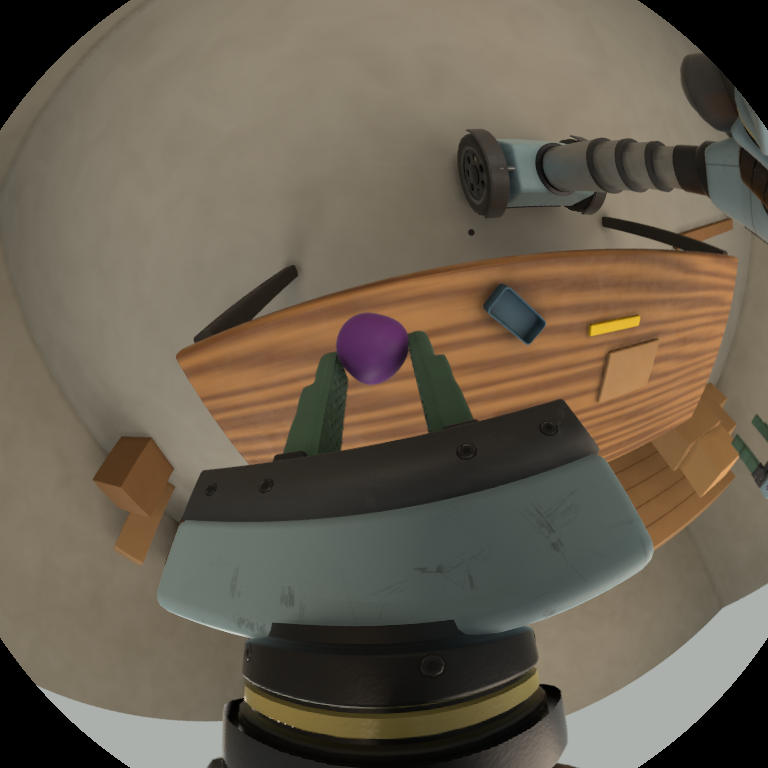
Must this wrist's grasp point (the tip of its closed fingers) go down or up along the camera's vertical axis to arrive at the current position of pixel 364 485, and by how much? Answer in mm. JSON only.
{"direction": "down", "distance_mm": 37}

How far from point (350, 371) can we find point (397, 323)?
0.034 meters

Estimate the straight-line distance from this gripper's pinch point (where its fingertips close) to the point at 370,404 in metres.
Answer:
0.422

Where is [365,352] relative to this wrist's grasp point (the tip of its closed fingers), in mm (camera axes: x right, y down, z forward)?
(-4, 0, -23)

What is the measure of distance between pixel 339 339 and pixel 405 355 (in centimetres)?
3.4

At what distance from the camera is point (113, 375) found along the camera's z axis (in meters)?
1.369

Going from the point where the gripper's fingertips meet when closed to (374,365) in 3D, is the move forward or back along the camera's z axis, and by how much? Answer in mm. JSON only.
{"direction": "back", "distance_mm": 22}

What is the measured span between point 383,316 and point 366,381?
0.034m

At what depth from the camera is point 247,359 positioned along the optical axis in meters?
0.496

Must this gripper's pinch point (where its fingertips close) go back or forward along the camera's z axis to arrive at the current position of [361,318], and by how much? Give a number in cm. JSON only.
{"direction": "back", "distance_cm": 1.8}

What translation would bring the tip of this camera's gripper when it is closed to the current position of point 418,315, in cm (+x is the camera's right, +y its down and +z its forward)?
(6.4, -10.3, 31.3)

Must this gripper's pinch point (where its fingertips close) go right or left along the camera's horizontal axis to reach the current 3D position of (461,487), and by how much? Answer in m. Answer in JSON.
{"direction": "right", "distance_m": 0.020}

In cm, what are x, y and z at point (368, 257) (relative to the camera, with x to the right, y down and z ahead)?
(-6.8, -55.5, 113.0)

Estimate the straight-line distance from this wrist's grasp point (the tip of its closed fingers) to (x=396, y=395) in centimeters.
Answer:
41.0

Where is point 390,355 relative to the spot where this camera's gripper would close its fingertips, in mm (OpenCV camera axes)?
(7, 1, -24)

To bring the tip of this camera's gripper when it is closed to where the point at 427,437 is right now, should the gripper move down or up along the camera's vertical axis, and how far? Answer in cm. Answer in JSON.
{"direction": "down", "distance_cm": 2.7}

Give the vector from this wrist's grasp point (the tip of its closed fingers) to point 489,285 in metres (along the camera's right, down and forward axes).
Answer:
(0.187, -0.155, 0.283)

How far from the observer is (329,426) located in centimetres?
10.7

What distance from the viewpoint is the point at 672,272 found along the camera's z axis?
1.263ft

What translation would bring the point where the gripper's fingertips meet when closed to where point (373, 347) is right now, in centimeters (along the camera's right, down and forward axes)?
(0.0, -0.2, -2.5)
